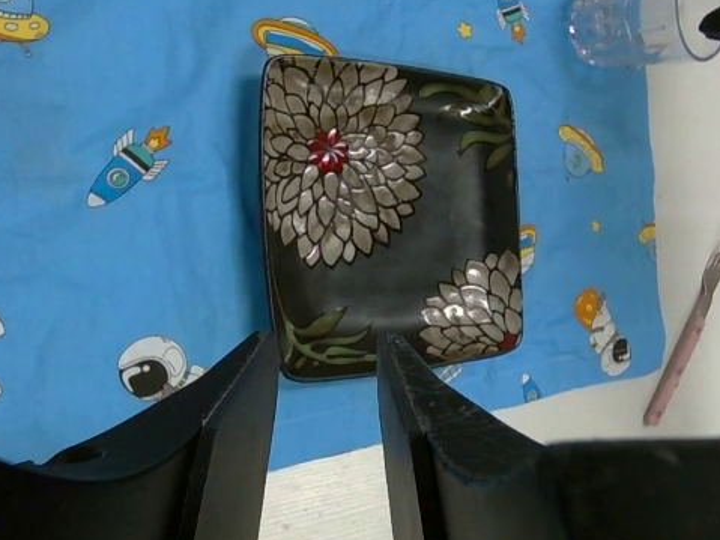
Q1. Guess how far the pink-handled fork located at column 689, row 333 is from the lens. A rough figure will do.
A1. 554 millimeters

Q2. Which one's nearer, pixel column 127, row 277 or pixel column 654, row 17?
A2. pixel column 127, row 277

Q3. For this image, determine the depth of the plate located at column 381, row 211. A rough figure will do.
A3. 385 millimeters

Q4. Along the viewing direction, how far away is pixel column 397, row 215? A rough figure will do.
A4. 390 millimeters

Q5. Would you say pixel column 481, row 214 sits under 300 millimeters away from the camera?
A5. no

Q6. Camera distance of pixel column 505, row 321? A rough figure will do.
A6. 417 millimeters

Q7. distance from camera to pixel column 360, row 176? A rough figure will do.
A7. 377 millimeters

